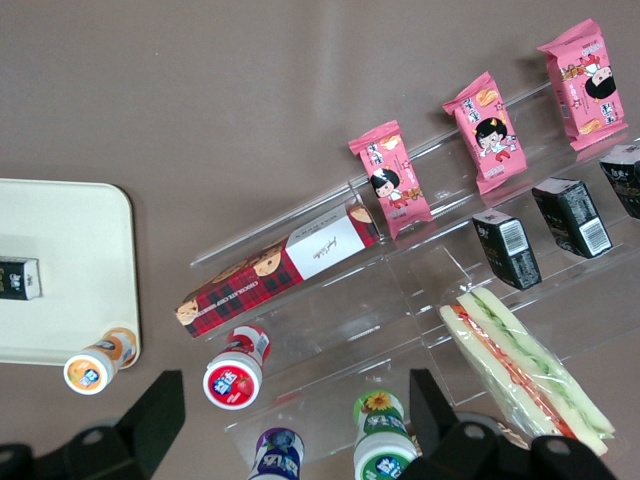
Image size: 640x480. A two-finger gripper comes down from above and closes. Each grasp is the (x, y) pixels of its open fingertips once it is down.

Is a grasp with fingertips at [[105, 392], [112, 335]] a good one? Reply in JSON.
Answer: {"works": true}

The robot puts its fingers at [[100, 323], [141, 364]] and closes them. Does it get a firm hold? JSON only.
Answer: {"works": false, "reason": "slips"}

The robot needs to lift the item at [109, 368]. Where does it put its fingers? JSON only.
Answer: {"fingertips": [[79, 341], [121, 381]]}

